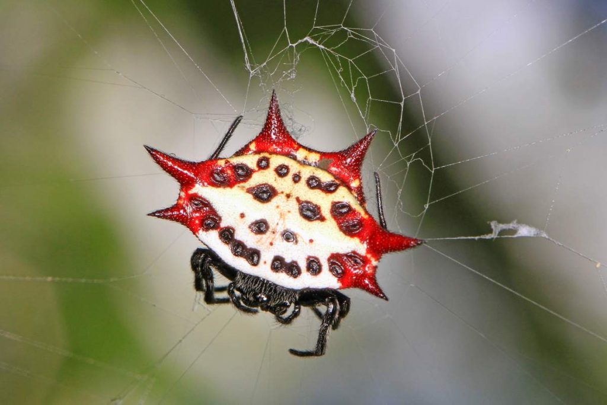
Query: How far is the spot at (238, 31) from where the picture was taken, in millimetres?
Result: Roughly 35 mm.
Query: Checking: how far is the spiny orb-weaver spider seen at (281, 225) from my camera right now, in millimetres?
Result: I'd say 25 mm.
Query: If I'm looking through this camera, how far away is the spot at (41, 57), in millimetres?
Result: It's 36 mm away.
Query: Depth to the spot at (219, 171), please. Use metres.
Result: About 0.025 m from the camera.
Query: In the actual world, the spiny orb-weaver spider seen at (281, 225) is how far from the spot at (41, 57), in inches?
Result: I'd say 0.8 in.
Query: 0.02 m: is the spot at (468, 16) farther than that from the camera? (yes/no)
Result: Yes
